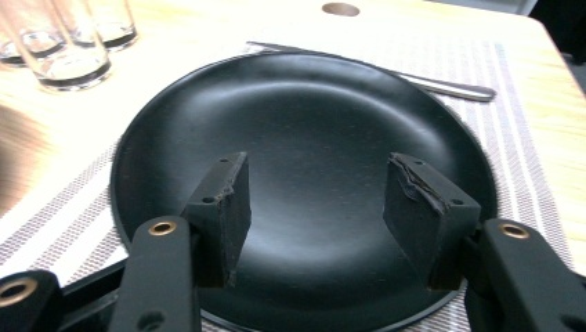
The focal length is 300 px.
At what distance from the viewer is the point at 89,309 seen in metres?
0.059

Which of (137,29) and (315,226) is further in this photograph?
(137,29)

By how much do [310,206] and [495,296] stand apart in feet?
0.373

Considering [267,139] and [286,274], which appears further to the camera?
[267,139]

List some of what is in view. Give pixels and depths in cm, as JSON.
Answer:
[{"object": "knife", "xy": [444, 83], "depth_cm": 26.4}, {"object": "placemat", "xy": [513, 90], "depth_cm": 27.5}]

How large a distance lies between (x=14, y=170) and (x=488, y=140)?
32.7 cm

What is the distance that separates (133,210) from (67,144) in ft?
0.344

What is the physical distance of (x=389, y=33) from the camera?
1.129 ft

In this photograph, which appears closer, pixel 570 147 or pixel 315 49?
pixel 570 147

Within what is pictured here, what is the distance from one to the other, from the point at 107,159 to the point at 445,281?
20.4 cm

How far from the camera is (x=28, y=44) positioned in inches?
8.47

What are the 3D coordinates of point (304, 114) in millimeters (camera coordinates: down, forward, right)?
(-38, 223, 9)

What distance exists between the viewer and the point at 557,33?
1.651 metres

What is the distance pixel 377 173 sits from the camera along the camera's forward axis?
0.187 meters

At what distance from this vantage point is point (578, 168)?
211 mm

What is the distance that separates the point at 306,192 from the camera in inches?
6.95

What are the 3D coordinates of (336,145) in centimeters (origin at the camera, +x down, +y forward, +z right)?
(-1.3, 20.2, 3.0)

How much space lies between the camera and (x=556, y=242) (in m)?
0.170
